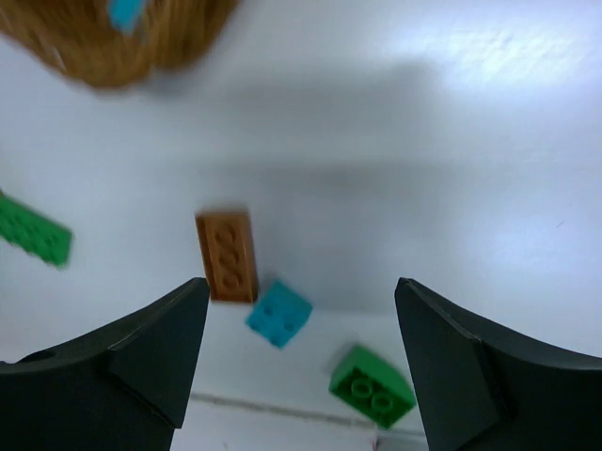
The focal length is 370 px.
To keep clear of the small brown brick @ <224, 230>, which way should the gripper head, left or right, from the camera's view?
right
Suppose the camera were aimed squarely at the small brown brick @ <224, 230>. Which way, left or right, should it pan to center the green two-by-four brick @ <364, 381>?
right
